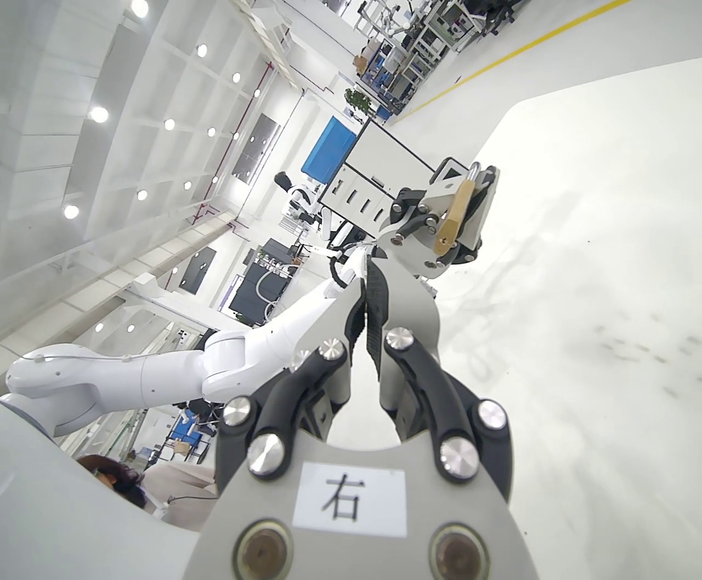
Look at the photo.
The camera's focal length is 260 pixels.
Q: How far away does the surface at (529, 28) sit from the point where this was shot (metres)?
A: 2.52 m.
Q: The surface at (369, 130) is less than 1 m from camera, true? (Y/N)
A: N.
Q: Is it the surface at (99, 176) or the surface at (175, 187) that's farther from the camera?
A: The surface at (175, 187).
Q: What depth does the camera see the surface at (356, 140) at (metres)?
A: 2.06 m.
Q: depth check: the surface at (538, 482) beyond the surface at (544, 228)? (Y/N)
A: N.
